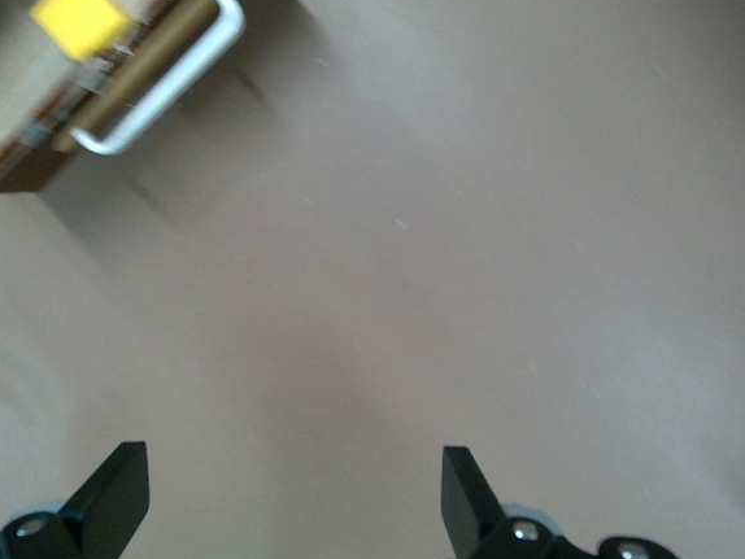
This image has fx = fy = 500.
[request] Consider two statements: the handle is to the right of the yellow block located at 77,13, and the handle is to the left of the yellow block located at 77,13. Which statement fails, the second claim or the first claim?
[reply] the second claim
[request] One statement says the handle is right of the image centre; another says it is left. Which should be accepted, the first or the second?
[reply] the second
